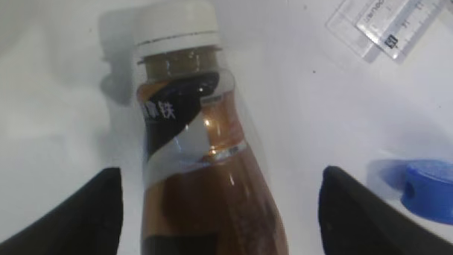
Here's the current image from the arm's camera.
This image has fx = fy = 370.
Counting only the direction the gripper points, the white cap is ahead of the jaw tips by three centimetres.
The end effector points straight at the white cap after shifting one centimetre to the left and five centimetres up.
